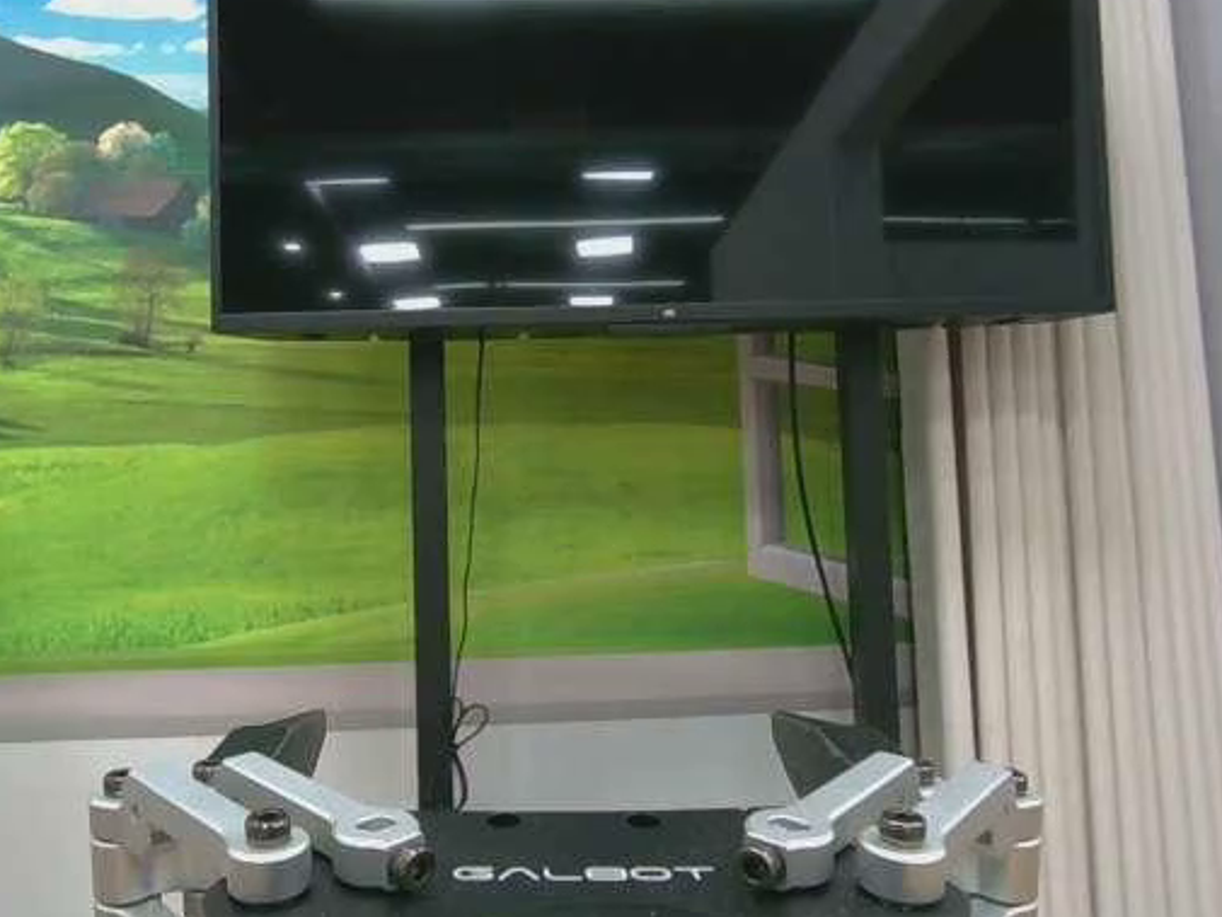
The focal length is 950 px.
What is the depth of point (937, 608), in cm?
112.3
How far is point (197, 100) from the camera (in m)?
1.242
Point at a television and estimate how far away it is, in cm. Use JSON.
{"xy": [649, 117], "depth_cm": 101.3}
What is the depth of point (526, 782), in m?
1.216
